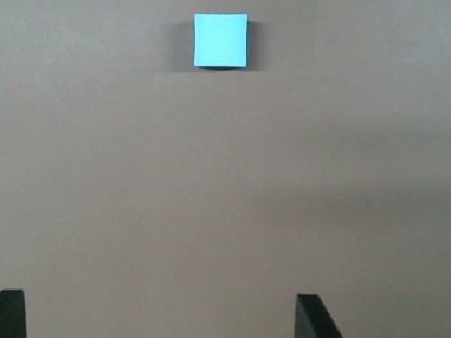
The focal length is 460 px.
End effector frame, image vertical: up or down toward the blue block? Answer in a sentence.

For the fingers to point right at the blue block, the wrist-cam view says move up.

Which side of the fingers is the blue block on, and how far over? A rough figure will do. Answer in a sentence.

The left-right offset of the blue block with respect to the end effector is 43 mm to the right.

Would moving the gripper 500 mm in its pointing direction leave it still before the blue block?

No

